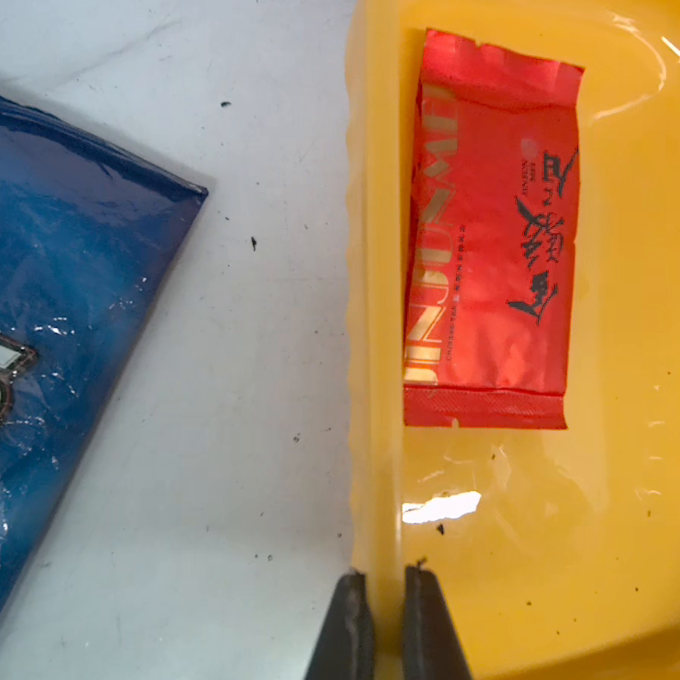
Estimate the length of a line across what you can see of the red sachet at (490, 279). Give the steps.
True size ≈ 11.2 cm
Opposite edges: (483, 427), (502, 48)
Apparent size = sqrt((502 - 483)^2 + (427 - 48)^2) = 379 px
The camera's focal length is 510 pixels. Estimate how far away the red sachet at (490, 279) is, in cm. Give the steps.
Distance from the camera = focal length * true size / apparent size = 510 * 11.2 / 379 = 15.1 cm
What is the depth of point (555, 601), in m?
0.168
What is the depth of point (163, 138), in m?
0.181
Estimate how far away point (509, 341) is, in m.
0.154
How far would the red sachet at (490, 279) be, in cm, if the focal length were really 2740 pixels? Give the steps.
Distance from the camera = focal length * true size / apparent size = 2740 * 11.2 / 379 = 81.0 cm
